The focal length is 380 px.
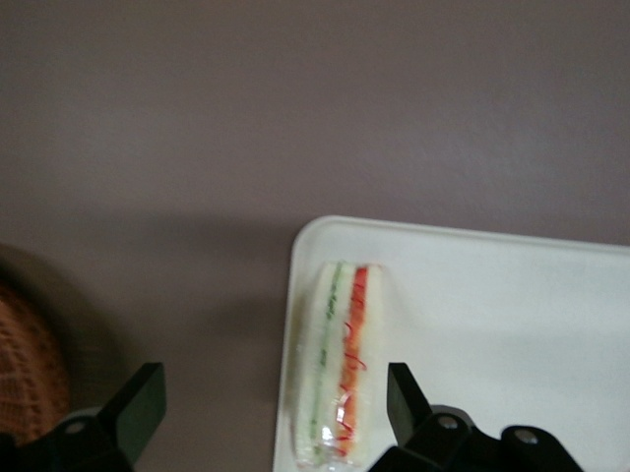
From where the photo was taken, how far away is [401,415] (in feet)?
0.390

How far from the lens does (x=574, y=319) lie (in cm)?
30.6

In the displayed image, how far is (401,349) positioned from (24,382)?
11.97 inches

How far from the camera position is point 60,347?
359 millimetres

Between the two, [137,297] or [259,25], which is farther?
[137,297]

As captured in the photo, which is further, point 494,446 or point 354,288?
point 354,288

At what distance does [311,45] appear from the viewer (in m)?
0.305

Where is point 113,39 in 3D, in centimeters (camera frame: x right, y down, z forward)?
(-17.3, -17.0, 32.0)

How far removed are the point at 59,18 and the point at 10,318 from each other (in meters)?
0.252

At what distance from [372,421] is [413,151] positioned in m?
0.234

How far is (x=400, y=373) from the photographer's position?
13.3 centimetres

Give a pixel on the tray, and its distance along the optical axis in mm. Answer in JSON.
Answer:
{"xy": [492, 324], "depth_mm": 314}

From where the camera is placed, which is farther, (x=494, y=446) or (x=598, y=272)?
(x=598, y=272)

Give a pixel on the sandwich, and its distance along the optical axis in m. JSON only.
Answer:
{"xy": [340, 364], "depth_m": 0.264}

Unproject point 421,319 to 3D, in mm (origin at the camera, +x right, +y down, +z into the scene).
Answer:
(87, 65, 319)

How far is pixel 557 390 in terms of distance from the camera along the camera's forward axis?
314 millimetres

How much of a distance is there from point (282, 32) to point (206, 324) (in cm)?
25.7

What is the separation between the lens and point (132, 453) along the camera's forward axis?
0.509ft

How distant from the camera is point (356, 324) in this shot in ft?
0.933
